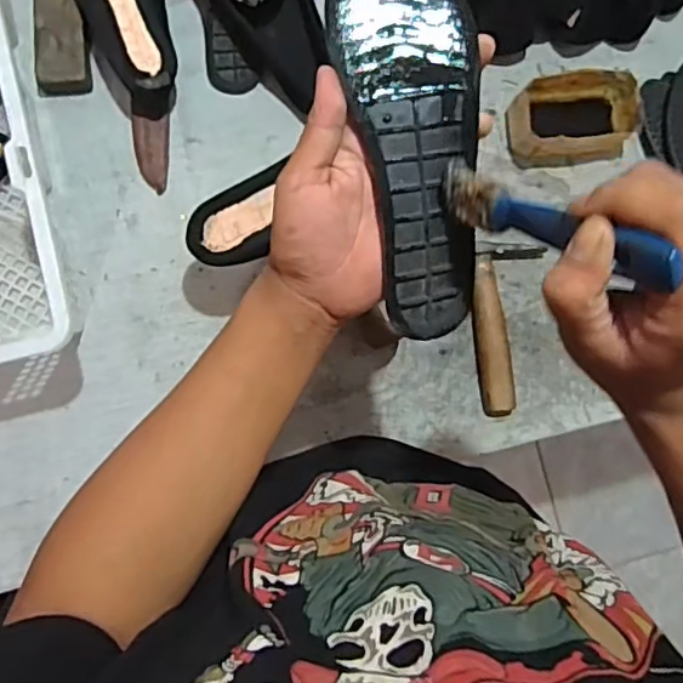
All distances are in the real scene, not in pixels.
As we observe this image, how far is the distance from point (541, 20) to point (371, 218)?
0.52 metres

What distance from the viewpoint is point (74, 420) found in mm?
725

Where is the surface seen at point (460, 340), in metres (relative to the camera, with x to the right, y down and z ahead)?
(0.129, -0.002, 0.764)

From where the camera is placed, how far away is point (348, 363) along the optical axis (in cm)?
75.3

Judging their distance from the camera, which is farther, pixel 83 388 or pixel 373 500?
pixel 83 388

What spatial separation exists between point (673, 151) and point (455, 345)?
0.32 m

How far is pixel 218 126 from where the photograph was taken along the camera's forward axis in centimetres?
75.2

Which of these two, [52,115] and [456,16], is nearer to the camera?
[456,16]

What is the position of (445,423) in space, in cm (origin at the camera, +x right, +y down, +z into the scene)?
(11.2, 8.8, 75.7)

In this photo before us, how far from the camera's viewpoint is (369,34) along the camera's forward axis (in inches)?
14.76

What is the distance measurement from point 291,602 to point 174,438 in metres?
0.12

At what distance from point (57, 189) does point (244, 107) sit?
217 mm

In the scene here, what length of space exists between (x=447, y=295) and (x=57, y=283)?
1.097 ft

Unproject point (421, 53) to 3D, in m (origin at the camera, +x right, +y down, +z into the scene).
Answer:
(0.044, -0.158, 0.380)

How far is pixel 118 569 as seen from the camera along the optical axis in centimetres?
39.5

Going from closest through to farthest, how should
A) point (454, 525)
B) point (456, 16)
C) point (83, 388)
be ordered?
point (456, 16) → point (454, 525) → point (83, 388)

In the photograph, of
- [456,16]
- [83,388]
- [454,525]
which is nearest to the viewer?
[456,16]

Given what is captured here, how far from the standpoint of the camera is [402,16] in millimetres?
375

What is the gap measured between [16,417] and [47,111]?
1.068 ft

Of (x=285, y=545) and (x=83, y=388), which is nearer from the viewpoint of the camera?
(x=285, y=545)

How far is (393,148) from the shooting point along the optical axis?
38.7 cm

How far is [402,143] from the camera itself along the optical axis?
0.39 m

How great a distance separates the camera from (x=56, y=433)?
2.373 ft
